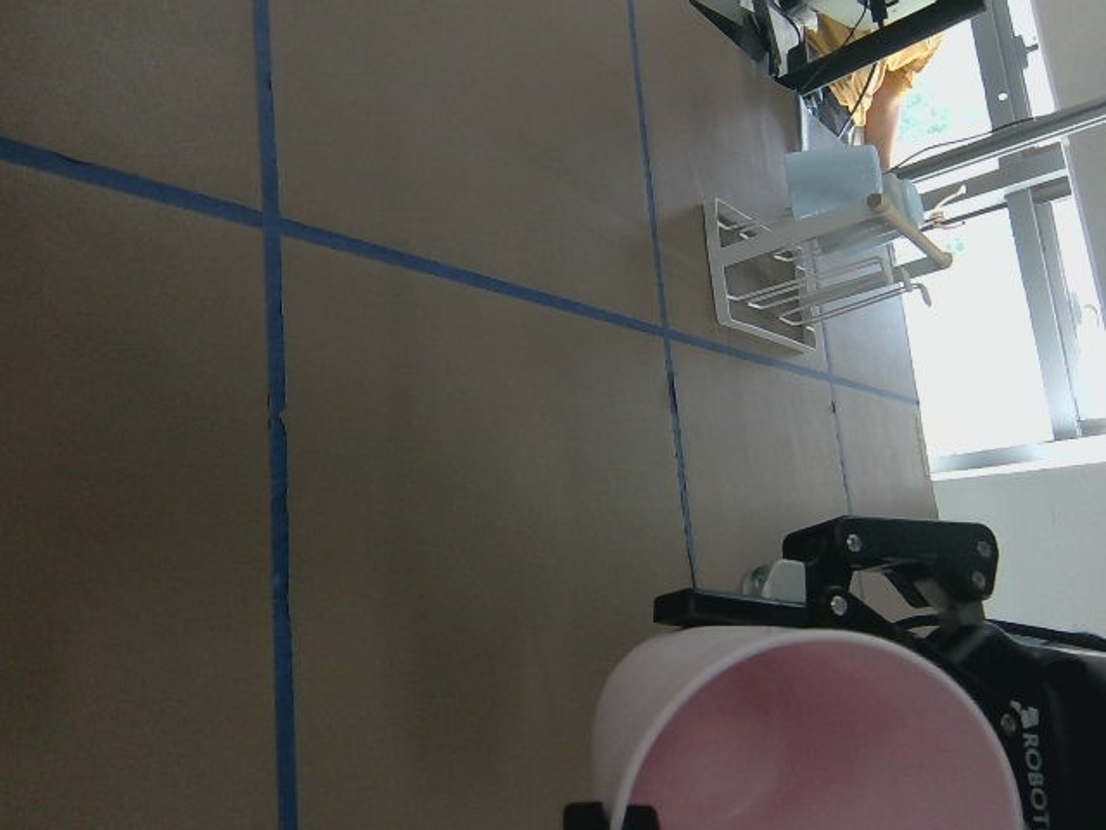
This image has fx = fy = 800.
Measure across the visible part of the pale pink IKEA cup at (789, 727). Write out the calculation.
True size ≈ 9.8 cm
Endpoints: (595, 727), (989, 727)
Size in the image = 989 - 595 = 394 px
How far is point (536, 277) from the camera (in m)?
0.59
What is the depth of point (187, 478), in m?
0.37
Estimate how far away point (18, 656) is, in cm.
30.4
